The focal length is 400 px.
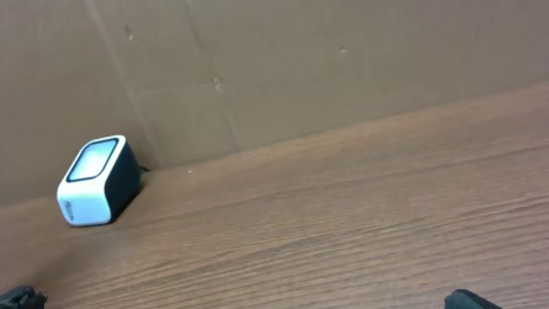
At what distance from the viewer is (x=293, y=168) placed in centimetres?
55.6

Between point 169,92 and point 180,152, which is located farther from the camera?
point 180,152

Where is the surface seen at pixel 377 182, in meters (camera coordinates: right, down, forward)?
(0.118, 0.033, 0.467)

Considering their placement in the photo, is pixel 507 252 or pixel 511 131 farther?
pixel 511 131

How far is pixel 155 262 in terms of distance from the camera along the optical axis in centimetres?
44.5

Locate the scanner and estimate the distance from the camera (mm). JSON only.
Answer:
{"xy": [99, 179], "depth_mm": 552}

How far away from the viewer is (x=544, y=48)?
1.829ft

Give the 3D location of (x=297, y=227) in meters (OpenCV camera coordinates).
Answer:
(0.024, 0.079, 0.433)

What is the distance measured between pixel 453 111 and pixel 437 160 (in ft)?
0.442

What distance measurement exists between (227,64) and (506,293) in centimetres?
45.8

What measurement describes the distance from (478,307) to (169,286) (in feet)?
1.202

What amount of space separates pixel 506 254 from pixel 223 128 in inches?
17.38

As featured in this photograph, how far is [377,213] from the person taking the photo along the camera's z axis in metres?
0.415

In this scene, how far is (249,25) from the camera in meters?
0.576

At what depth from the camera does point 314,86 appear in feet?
1.997

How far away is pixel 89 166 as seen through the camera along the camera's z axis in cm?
58.0

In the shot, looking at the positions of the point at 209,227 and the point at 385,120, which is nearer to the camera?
the point at 209,227

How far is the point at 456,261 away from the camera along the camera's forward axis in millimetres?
331
